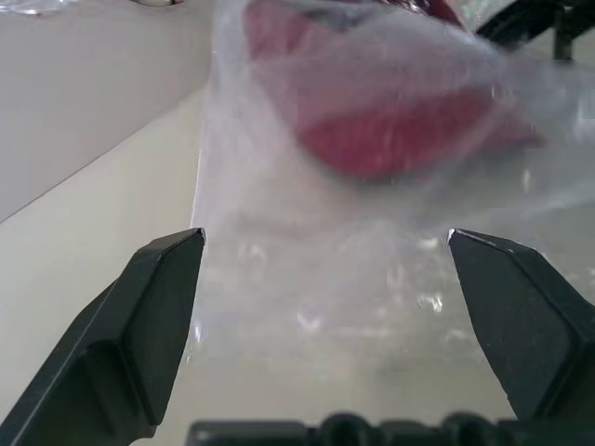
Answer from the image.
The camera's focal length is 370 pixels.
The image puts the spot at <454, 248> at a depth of 10.2 cm.
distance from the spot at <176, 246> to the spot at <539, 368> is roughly 7.6 cm
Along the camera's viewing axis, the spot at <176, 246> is 8.2 cm out.
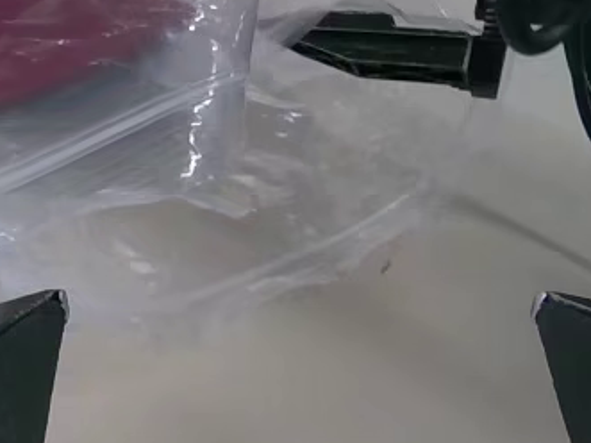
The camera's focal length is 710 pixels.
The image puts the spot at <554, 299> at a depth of 10.3 cm.
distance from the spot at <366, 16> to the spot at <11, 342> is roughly 17.6 cm
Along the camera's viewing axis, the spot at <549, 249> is 27.8 cm out.
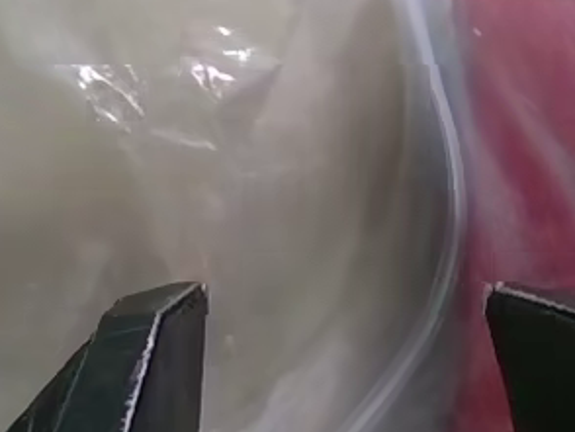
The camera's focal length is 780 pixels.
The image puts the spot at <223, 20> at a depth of 12.3 cm.
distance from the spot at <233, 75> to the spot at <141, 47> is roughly 1.5 cm
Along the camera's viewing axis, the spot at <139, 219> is 11.4 cm out.
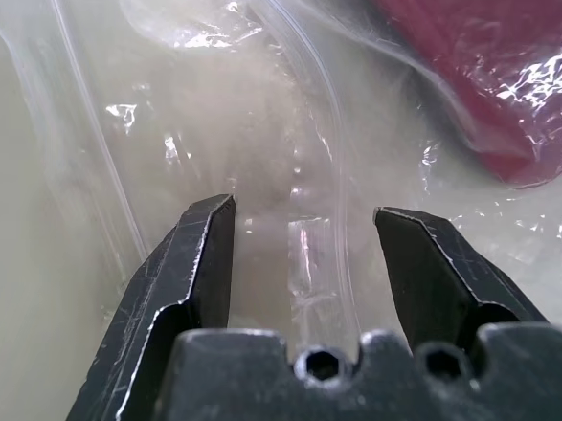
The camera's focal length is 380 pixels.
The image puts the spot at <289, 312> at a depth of 11.5 cm.
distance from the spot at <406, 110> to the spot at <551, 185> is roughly 6.0 cm
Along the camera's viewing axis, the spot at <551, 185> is 13.5 cm out.
